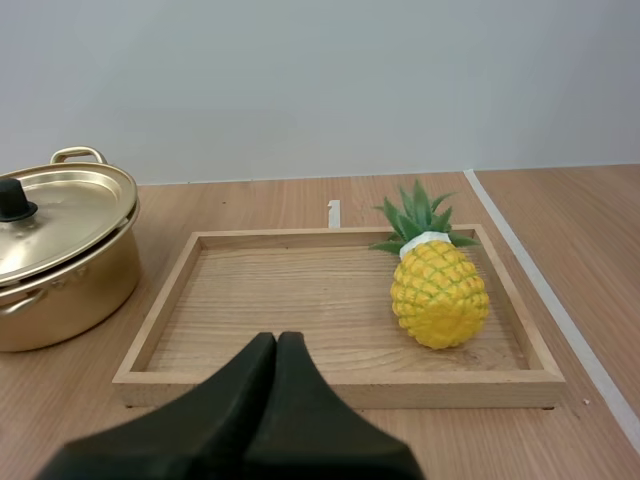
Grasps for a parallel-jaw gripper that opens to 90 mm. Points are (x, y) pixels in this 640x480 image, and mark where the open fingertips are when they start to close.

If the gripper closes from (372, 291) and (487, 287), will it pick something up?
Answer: Yes

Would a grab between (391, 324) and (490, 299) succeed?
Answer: Yes

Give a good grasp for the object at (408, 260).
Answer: [[374, 286], [505, 309]]

